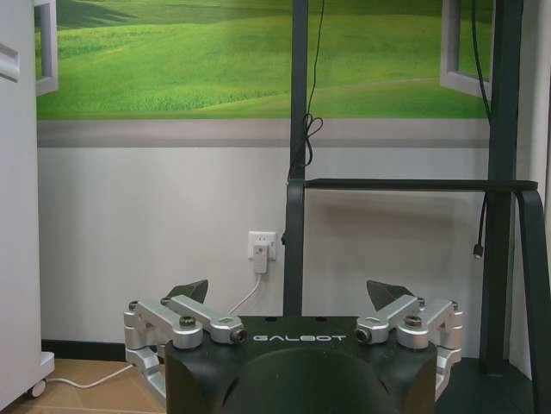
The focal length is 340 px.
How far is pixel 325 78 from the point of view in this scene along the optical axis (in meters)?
0.995

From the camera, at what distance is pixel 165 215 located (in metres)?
1.052

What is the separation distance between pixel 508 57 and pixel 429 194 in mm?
387

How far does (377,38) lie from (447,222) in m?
0.578

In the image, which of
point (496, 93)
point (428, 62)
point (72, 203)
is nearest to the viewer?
point (496, 93)

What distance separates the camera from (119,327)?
1064mm

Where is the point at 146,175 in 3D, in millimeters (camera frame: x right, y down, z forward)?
(-385, -104, 1048)

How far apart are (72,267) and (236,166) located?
24.64 inches

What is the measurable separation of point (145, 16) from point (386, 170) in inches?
34.01

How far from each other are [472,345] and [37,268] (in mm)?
1245

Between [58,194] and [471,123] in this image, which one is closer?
[471,123]

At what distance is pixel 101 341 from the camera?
42.99 inches

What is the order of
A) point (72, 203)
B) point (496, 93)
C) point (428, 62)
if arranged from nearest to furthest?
1. point (496, 93)
2. point (428, 62)
3. point (72, 203)

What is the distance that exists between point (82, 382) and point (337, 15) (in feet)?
4.258

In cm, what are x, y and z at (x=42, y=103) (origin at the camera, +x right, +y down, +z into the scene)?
(-71.8, -33.1, 105.6)

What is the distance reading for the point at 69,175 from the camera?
1066 millimetres

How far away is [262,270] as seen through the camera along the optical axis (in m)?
1.001

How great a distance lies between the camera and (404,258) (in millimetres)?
1010

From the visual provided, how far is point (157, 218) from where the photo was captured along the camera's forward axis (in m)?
1.055

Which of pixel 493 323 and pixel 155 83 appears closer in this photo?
pixel 493 323

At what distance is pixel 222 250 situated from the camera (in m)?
1.046

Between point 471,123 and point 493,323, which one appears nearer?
point 493,323

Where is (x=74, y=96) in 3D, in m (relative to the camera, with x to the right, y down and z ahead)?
(-0.613, -0.353, 1.048)
